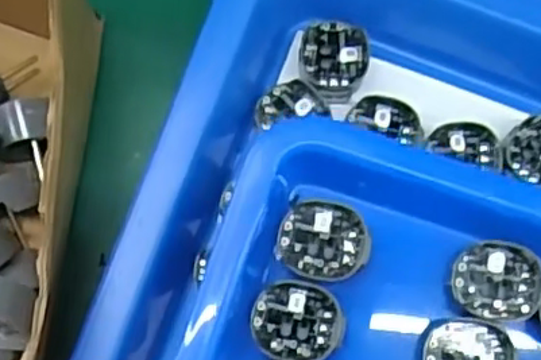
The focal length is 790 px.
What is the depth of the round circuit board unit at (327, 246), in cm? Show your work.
Endpoints: (275, 241), (370, 241)
True size ≈ 3.0 cm
Size in pixels = 370 - 275 = 95 px
Depth = focal length × true size / size in pixels = 790 × 3.0 / 95 = 24.9 cm
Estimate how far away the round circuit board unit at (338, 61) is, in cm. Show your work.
Endpoints: (333, 20), (333, 101)
True size ≈ 2.9 cm
Size in pixels = 101 - 20 = 81 px
Depth = focal length × true size / size in pixels = 790 × 2.9 / 81 = 28.3 cm
